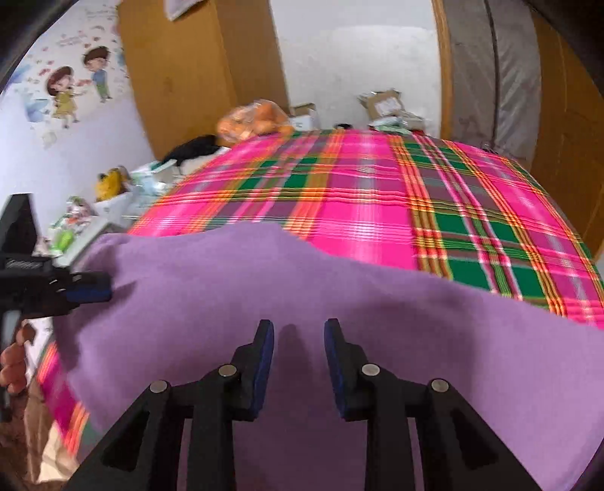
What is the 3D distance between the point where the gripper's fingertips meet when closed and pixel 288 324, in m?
0.013

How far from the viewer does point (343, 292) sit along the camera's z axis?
14.8 cm

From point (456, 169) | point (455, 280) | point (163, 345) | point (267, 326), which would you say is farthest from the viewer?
point (456, 169)

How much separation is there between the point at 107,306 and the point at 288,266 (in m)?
0.193

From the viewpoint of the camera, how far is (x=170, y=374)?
0.403 feet

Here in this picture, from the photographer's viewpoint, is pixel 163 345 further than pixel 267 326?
Yes

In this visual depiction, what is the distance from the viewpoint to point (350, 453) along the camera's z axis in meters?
0.085

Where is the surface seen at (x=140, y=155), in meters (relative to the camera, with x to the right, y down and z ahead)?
(-1.079, -0.747, 1.163)

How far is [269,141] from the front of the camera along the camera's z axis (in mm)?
514

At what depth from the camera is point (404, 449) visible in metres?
0.041

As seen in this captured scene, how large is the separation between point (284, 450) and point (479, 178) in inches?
17.02

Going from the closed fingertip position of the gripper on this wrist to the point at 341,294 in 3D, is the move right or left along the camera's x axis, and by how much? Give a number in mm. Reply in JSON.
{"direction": "right", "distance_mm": 26}

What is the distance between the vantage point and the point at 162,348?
13.7 cm

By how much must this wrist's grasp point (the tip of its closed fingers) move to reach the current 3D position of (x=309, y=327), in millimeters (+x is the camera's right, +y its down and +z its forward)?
(5, 1, 6)

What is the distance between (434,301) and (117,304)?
0.269m

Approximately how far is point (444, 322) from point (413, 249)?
89 mm

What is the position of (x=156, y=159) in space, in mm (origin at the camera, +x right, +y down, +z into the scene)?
(-991, -737, 1263)

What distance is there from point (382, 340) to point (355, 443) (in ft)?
0.196

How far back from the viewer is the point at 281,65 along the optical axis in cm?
106.4

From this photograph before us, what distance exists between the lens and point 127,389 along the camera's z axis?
11.3 cm

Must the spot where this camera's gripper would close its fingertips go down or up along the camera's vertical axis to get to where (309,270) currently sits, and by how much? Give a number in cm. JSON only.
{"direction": "up", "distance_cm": 3.2}

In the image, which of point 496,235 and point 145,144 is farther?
point 145,144

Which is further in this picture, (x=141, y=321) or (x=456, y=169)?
(x=456, y=169)

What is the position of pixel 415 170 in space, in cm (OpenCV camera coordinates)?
(17.9, -14.7, 30.5)

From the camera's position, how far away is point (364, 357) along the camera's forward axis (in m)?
0.087

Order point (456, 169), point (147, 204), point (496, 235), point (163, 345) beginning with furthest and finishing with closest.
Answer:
point (147, 204) → point (456, 169) → point (496, 235) → point (163, 345)

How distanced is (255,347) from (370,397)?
0.051m
